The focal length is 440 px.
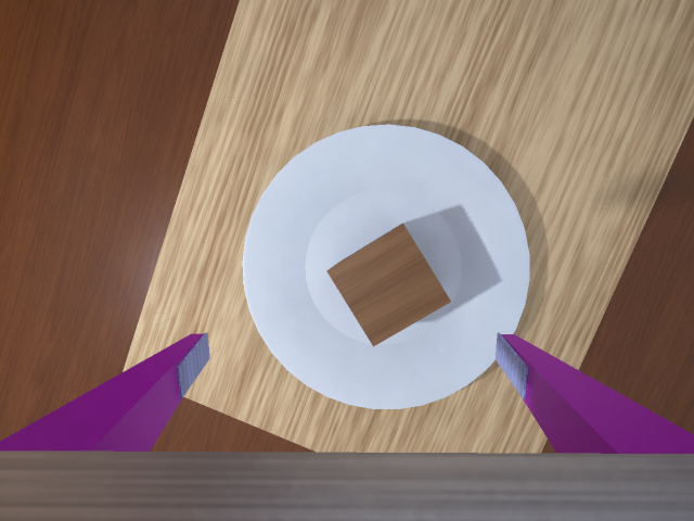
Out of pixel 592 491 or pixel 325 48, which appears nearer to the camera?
pixel 592 491

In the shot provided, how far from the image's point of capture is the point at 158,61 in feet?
1.140

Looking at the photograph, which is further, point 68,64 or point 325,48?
point 68,64

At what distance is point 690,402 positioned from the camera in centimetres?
32.7

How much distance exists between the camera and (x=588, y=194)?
1.053ft

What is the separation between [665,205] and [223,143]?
1.097 ft

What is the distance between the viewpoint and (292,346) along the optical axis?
33.9 centimetres

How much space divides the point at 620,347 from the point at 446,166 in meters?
0.190

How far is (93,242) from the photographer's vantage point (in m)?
0.367

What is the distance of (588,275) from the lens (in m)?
0.326

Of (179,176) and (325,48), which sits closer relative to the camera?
(325,48)

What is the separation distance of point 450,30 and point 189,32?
20.2cm

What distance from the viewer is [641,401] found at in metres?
0.331

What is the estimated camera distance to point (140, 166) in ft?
1.171

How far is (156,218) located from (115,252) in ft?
0.154

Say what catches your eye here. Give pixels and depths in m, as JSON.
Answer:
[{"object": "block", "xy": [388, 284], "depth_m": 0.280}, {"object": "plate", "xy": [350, 214], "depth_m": 0.337}]

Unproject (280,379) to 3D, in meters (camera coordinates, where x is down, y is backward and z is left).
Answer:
(0.098, -0.359, 0.055)

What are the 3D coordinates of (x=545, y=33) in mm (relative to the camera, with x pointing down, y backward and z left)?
(-164, -314, -143)
